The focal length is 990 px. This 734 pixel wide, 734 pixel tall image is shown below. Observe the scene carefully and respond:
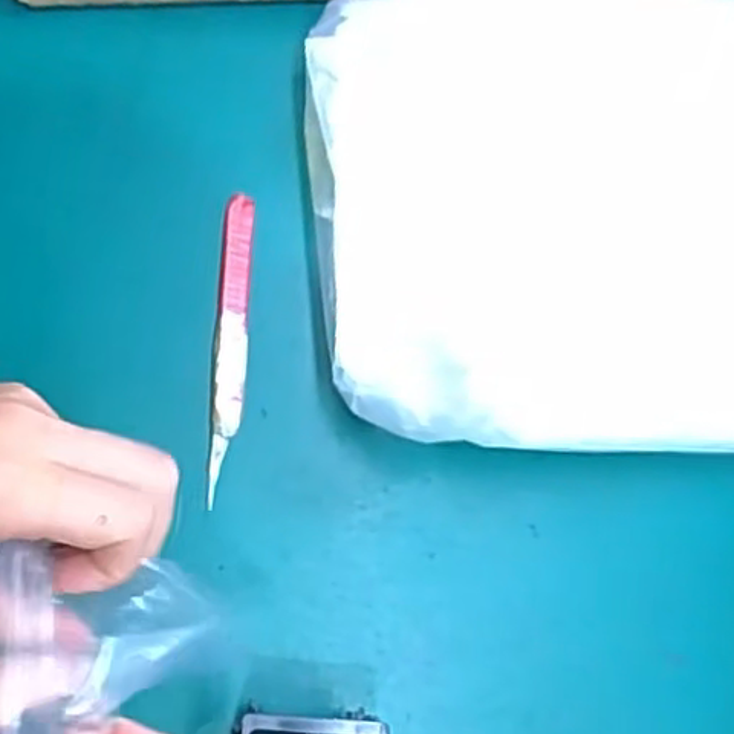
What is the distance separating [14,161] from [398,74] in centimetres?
18.8

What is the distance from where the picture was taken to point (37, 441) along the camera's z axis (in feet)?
0.96

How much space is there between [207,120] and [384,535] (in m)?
0.22

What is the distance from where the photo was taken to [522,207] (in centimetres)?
48.8

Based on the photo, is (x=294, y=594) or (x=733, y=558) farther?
(x=733, y=558)

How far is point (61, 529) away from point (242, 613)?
6.35 inches

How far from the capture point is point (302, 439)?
45.7cm

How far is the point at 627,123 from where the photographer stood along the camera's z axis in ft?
1.64

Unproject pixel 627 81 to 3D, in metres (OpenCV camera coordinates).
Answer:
(0.117, -0.130, 0.501)

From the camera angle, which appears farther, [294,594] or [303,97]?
[303,97]

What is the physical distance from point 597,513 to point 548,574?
0.04m

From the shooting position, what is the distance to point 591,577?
0.47 meters

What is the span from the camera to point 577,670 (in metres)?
0.46

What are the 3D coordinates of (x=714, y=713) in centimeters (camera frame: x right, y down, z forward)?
(15.3, 15.7, 46.4)

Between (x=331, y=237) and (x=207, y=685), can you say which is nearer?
(x=207, y=685)

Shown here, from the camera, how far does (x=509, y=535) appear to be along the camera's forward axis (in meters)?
0.47

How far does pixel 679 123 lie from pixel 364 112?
0.14 metres

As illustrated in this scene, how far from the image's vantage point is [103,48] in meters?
0.49

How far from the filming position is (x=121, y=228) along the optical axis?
1.572ft

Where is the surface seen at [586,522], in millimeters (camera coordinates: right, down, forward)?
(98, 73, 473)
